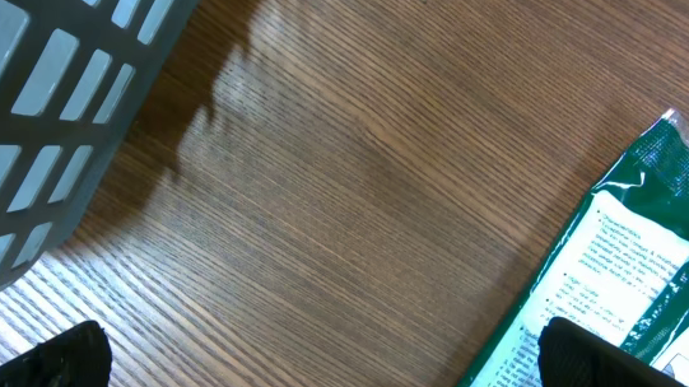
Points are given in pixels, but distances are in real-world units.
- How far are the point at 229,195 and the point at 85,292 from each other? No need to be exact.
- approximately 94 millimetres
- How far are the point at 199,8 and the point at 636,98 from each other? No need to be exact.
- approximately 222 millimetres
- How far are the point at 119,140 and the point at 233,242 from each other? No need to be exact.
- approximately 78 millimetres
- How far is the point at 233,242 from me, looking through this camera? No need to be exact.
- approximately 211 millimetres
